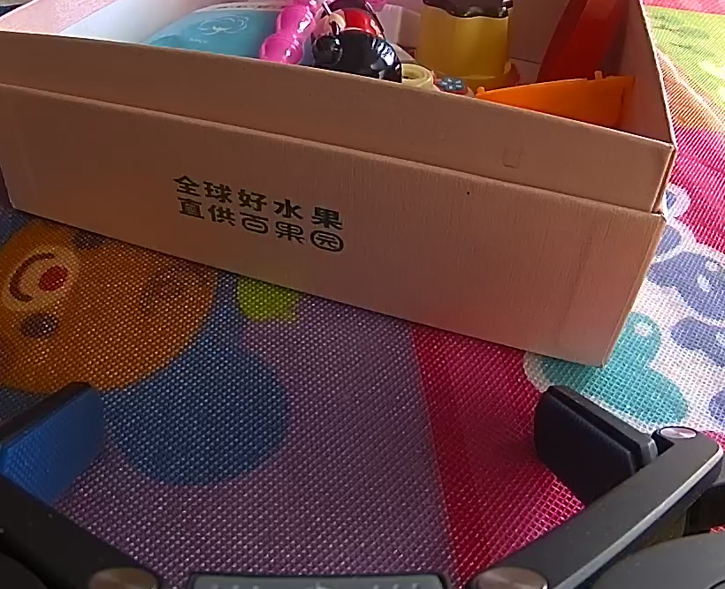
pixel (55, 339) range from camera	6.8 in
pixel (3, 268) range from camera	7.6 in
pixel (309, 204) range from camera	6.5 in
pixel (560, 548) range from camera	2.6 in
